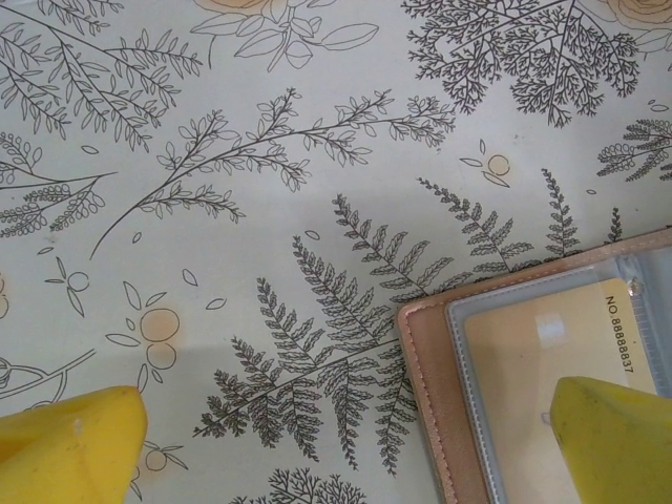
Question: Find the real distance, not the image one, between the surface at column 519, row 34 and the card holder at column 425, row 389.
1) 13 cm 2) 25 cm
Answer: 1

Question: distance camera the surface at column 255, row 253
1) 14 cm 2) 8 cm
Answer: 1

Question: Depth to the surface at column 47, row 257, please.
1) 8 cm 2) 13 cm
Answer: 2

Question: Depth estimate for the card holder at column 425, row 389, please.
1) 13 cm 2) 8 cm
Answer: 1

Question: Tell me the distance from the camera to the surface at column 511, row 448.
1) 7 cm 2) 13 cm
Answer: 2

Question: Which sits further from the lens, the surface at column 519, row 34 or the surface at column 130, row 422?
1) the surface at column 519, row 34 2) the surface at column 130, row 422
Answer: 1

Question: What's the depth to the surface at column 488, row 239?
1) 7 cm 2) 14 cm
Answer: 2

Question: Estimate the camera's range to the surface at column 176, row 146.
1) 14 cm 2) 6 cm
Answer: 1

